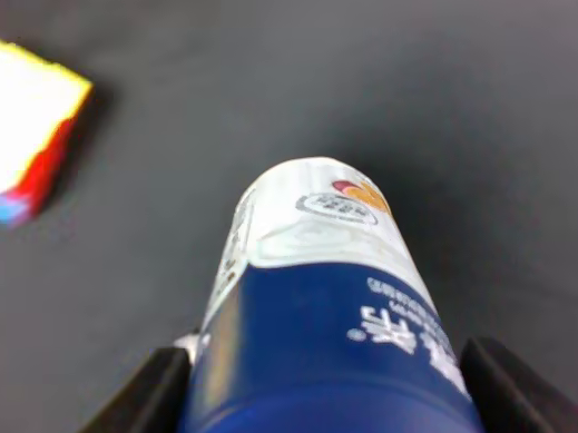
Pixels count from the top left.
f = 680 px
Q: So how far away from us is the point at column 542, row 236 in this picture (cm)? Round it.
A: 46 cm
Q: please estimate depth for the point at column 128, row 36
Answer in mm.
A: 368 mm
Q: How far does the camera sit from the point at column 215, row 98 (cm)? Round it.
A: 38 cm
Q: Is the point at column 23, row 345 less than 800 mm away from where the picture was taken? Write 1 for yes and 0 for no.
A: 1
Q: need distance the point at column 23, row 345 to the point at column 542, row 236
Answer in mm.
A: 330 mm
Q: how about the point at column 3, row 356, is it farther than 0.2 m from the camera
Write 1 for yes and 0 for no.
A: 1
